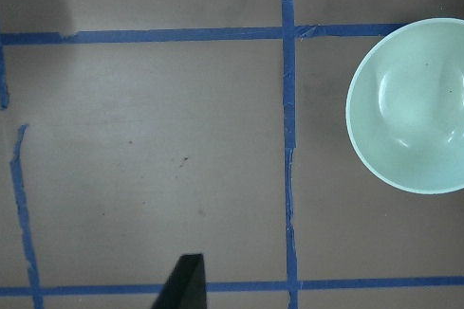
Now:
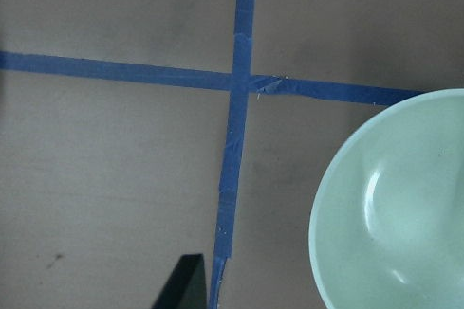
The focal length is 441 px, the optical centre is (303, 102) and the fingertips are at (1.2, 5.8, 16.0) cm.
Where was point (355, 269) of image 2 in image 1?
[376, 141]
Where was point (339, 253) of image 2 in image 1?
[366, 132]
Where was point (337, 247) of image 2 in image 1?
[364, 128]
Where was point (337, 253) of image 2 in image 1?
[365, 132]
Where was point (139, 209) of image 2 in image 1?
[232, 122]
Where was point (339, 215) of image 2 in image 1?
[363, 109]
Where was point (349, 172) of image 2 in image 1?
[367, 81]
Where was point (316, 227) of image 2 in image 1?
[350, 115]
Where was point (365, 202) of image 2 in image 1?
[379, 100]
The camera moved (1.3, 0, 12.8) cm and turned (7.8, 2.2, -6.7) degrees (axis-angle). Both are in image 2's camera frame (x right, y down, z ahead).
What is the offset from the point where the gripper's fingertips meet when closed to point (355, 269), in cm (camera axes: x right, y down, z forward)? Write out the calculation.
Match in image 1: (376, 141)
Lens distortion: small
With the camera's turn undone = (376, 141) rotated by (-7.8, -2.2, 6.7) degrees = (352, 210)
Disparity in y = 210 - 269 = -59 px
Pixels from centre = 210 - 102 = 108 px
Depth = (focal length * move down - pixels from centre * move ahead) / disparity = (441 * 0 - 108 * 12.8) / (-59) = (0 - 1382.4) / (-59) = -1382.4 / (-59) = 23.4 cm
Right of the camera = (x - centre x) * depth / focal length = (355 - 303) * 23.4 / 441 = 2.8 cm
Down from the camera = (y - centre y) * depth / focal length = (269 - 102) * 23.4 / 441 = 8.9 cm
Offset = (right, down, depth) - fingertips = (2.8, 8.9, 23.4) - (1.2, 5.8, 16.0) = (1.6, 3.1, 7.4) cm
Is that point where the fingertips would close? no
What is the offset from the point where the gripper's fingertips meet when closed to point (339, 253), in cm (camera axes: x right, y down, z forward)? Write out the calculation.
Match in image 1: (366, 132)
Lens distortion: small
With the camera's turn undone = (366, 132) rotated by (-7.8, -2.2, 6.7) degrees = (342, 199)
Disparity in y = 199 - 253 = -54 px
Pixels from centre = 199 - 102 = 97 px
Depth = (focal length * move down - pixels from centre * move ahead) / disparity = (441 * 0 - 97 * 12.8) / (-54) = (0 - 1241.6) / (-54) = -1241.6 / (-54) = 23.0 cm
Right of the camera = (x - centre x) * depth / focal length = (339 - 303) * 23.0 / 441 = 1.9 cm
Down from the camera = (y - centre y) * depth / focal length = (253 - 102) * 23.0 / 441 = 7.9 cm
Offset = (right, down, depth) - fingertips = (1.9, 7.9, 23.0) - (1.2, 5.8, 16.0) = (0.7, 2.1, 7.0) cm
Is that point where the fingertips would close? no
